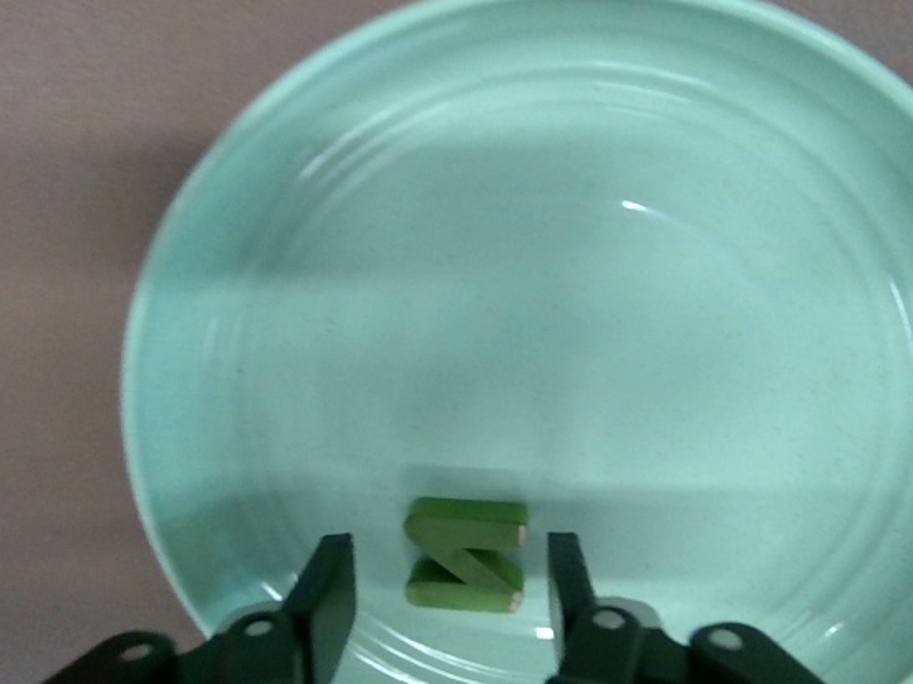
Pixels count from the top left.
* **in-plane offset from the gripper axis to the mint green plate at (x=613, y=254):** right 1.5 inches, up 3.1 inches
